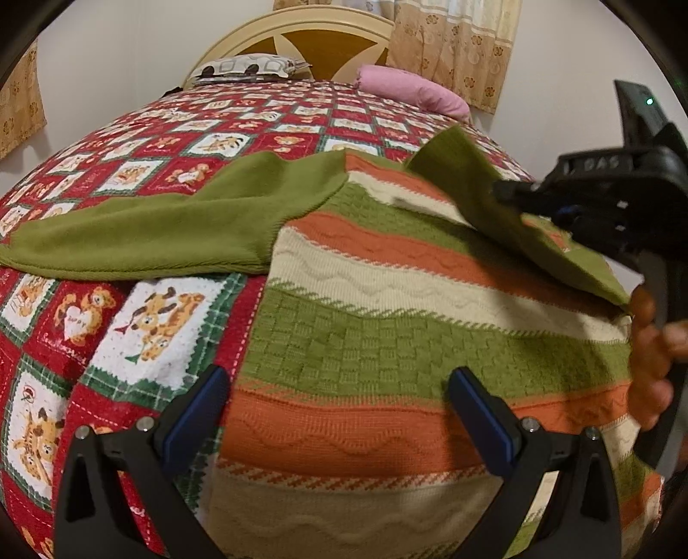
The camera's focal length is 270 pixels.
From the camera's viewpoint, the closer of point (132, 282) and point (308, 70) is point (132, 282).
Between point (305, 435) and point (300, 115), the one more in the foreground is point (305, 435).
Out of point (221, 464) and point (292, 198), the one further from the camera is point (292, 198).
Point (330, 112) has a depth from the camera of forty-nine centimetres.
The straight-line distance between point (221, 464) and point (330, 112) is sixty-three centimetres.
